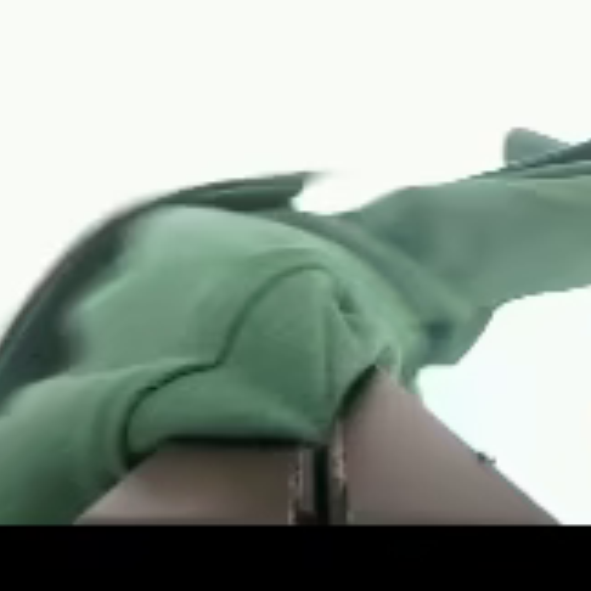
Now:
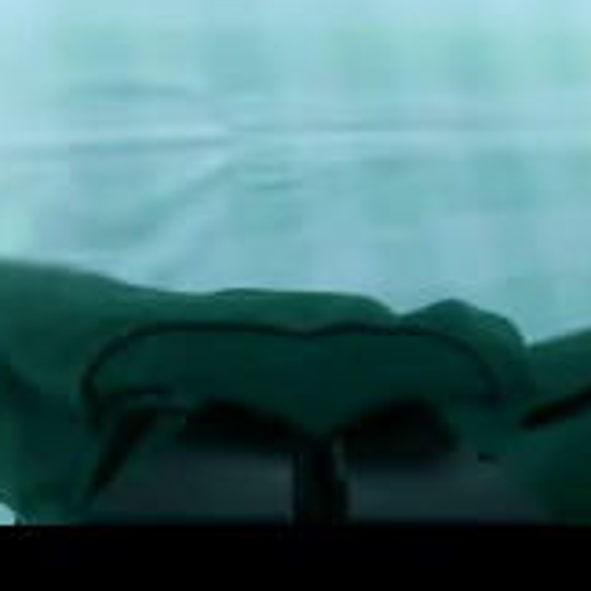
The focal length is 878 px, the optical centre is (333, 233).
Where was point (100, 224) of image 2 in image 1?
out of view
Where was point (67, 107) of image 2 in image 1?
out of view
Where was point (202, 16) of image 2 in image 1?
out of view
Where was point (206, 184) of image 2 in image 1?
out of view
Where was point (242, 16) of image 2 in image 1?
out of view
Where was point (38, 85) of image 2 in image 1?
out of view
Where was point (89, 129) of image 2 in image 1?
out of view
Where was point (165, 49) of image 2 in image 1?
out of view
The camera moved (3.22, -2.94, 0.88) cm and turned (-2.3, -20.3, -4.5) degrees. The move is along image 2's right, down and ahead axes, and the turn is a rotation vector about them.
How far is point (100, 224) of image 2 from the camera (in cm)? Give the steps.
In image 1: out of view, so can't triangulate
Depth ≈ 42.9 cm
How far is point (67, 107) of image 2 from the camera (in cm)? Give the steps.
In image 1: out of view, so can't triangulate
Depth ≈ 43.8 cm
